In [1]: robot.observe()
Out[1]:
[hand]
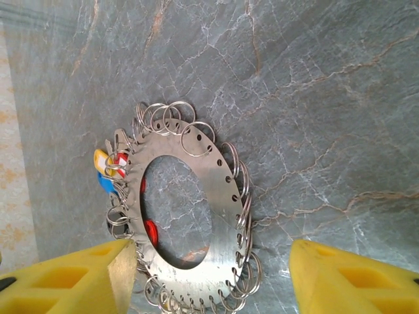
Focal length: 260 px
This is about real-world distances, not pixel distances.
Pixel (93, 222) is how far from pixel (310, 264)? Roughly 0.303 m
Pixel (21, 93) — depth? Roughly 0.518 m
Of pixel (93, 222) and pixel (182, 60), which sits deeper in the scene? Pixel (93, 222)
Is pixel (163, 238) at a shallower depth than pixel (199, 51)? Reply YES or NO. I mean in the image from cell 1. NO
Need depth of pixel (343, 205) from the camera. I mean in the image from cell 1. Roughly 0.113 m
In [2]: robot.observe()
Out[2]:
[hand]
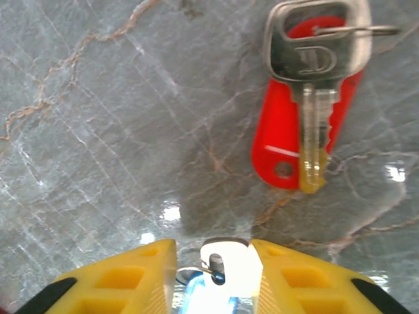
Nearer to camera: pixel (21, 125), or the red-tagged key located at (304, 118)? The red-tagged key located at (304, 118)
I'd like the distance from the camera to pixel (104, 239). Roughly 0.115 m
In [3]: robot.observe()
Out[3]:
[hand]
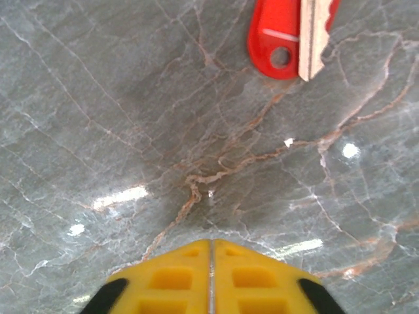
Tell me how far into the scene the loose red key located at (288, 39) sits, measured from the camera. Roughly 0.073 m
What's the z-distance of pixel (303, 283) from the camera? Roughly 0.062 m
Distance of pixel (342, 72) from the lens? Roughly 0.079 m
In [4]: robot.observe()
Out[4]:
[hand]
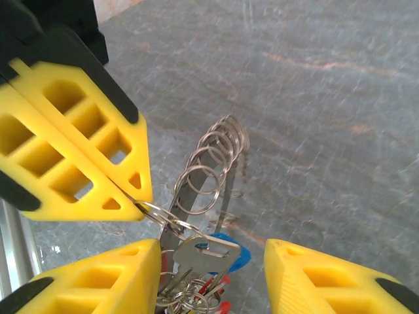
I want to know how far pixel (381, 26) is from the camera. Roughly 0.372 m
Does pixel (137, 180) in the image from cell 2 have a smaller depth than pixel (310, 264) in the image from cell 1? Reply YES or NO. NO
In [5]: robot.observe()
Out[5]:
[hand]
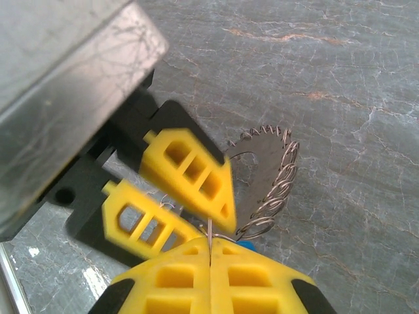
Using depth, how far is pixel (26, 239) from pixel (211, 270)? Roughly 0.281 m
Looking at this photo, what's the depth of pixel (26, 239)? Roughly 0.264 m
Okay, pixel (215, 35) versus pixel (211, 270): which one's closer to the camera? Pixel (211, 270)
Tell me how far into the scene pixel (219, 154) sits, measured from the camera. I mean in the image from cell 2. Roughly 0.086 m
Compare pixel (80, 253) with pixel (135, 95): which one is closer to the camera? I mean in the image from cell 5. Pixel (135, 95)
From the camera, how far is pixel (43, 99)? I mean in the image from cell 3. Roughly 0.081 m
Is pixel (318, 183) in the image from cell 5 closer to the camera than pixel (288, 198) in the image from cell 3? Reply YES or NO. NO
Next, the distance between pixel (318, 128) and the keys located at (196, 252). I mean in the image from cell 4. Roughly 0.241 m
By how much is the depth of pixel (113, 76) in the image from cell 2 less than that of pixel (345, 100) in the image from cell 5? 0.201 m
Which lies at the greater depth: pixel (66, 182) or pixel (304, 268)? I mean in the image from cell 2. Pixel (66, 182)
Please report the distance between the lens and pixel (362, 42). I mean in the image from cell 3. Roughly 0.076 m
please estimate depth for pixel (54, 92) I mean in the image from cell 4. Roughly 0.086 m
